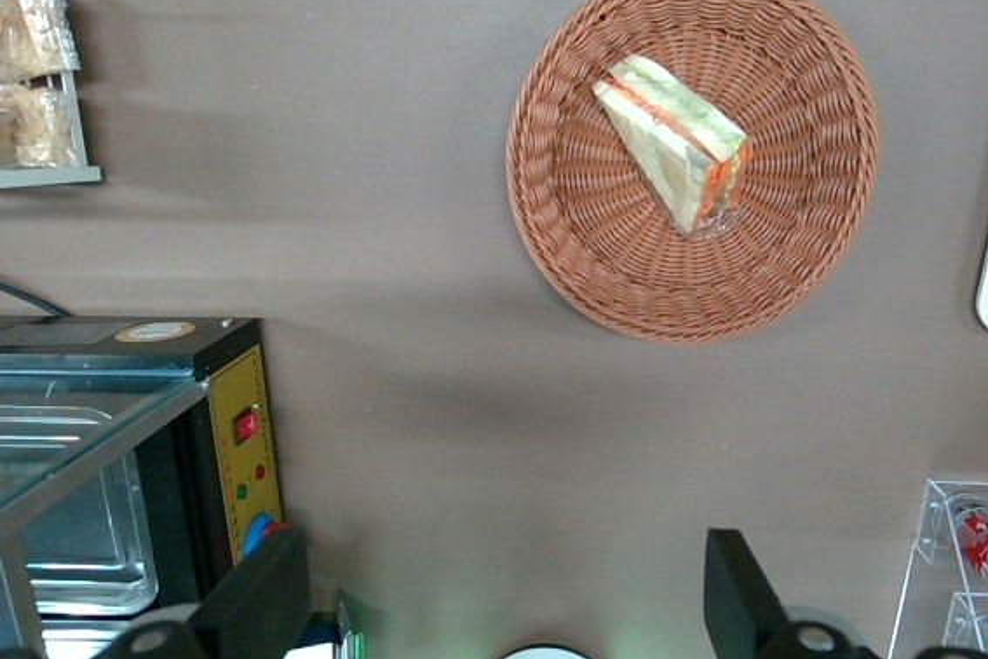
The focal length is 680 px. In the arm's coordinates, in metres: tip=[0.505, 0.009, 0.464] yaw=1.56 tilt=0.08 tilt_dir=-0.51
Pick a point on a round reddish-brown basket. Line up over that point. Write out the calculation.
Round reddish-brown basket: at (575, 251)
Going straight down, the gripper lands at: (565, 266)
Gap right in the picture ≈ 0.009 m
Gap up in the picture ≈ 0.009 m
Picture right, in the arm's axes = (cos(yaw), sin(yaw)) = (cos(1.56), sin(1.56)) = (0.011, 1.000)
Picture up, in the arm's axes = (-sin(yaw), cos(yaw)) = (-1.000, 0.011)
Move = gap right * picture right + gap up * picture up = 0.009 * (0.011, 1.000) + 0.009 * (-1.000, 0.011) = (-0.009, 0.009) m
Goal = tip + move = (0.505, 0.009) + (-0.009, 0.009) = (0.496, 0.018) m
Length of the move = sqrt((-0.009)^2 + 0.009^2) = 0.013 m
Lined up before the move (within 0.02 m)? 0.013 < 0.02, so yes
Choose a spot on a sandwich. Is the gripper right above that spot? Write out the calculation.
Sandwich: at (676, 143)
Going straight down, the gripper lands at: (565, 266)
Gap right in the picture ≈ 0.082 m
Gap up in the picture ≈ 0.098 m
Picture right, in the arm's axes = (cos(yaw), sin(yaw)) = (cos(1.56), sin(1.56)) = (0.011, 1.000)
Picture up, in the arm's axes = (-sin(yaw), cos(yaw)) = (-1.000, 0.011)
Move = gap right * picture right + gap up * picture up = 0.082 * (0.011, 1.000) + 0.098 * (-1.000, 0.011) = (-0.097, 0.083) m
Goal = tip + move = (0.505, 0.009) + (-0.097, 0.083) = (0.408, 0.092) m
Length of the move = sqrt((-0.097)^2 + 0.083^2) = 0.128 m
Lined up (within 0.02 m)? 0.128 >= 0.02, so no
